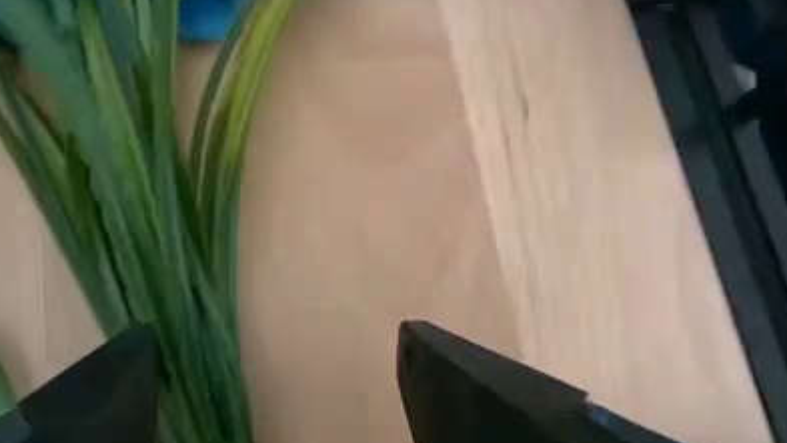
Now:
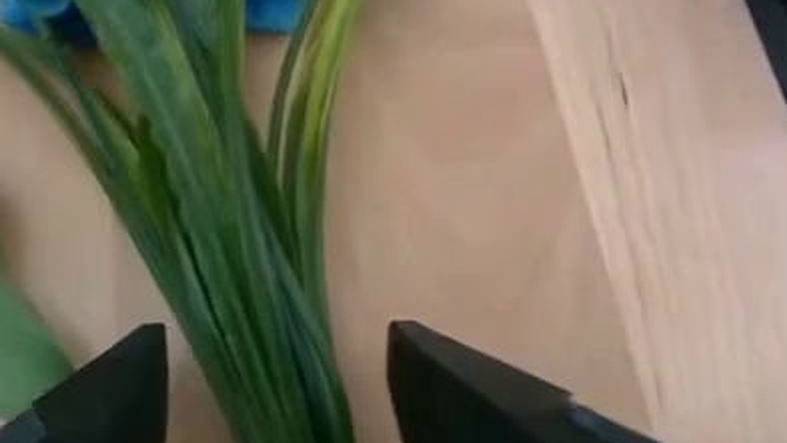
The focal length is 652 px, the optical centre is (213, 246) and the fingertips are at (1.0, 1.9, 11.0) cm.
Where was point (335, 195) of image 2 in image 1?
[254, 195]
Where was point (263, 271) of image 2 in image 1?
[179, 272]
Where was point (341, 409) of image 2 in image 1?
[242, 403]
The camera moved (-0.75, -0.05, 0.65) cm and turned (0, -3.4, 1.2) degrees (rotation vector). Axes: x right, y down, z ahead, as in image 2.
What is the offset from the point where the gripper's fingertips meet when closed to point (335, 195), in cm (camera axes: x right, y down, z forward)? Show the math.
In image 1: (254, 195)
Lens distortion: small
With the camera's turn undone = (254, 195) rotated by (0, 3.4, -1.2) degrees = (292, 193)
Disparity in x = 292 − 335 = -43 px
Pixels from centre = 292 − 213 = 79 px
Depth = (focal length × move right − pixels from centre × move ahead) / disparity = (652 × (-0.75) − 79 × 0.65) / (-43) = (-489 − 51.35) / (-43) = -540.35 / (-43) = 12.6 cm
Right of the camera = (x − centre x) × depth / focal length = (335 − 213) × 12.6 / 652 = 2.4 cm
Down from the camera = (y − centre y) × depth / focal length = (195 − 246) × 12.6 / 652 = -1.0 cm
From the fingertips = (right, down, depth) − fingertips = (2.4, -1.0, 12.6) − (1.0, 1.9, 11.0) = (1.4, -2.9, 1.6) cm
Between the fingers? no
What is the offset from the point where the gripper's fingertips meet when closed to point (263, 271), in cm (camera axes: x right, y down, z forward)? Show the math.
In image 1: (179, 272)
Lens distortion: small
With the camera's turn undone = (179, 272) rotated by (0, 3.4, -1.2) degrees = (218, 272)
Disparity in x = 218 − 263 = -45 px
Pixels from centre = 218 − 213 = 5 px
Depth = (focal length × move right − pixels from centre × move ahead) / disparity = (652 × (-0.75) − 5 × 0.65) / (-45) = (-489 − 3.25) / (-45) = -492.25 / (-45) = 10.9 cm
Right of the camera = (x − centre x) × depth / focal length = (263 − 213) × 10.9 / 652 = 0.8 cm
Down from the camera = (y − centre y) × depth / focal length = (271 − 246) × 10.9 / 652 = 0.4 cm
From the fingertips = (right, down, depth) − fingertips = (0.8, 0.4, 10.9) − (1.0, 1.9, 11.0) = (-0.2, -1.5, -0.1) cm
Between the fingers? maybe
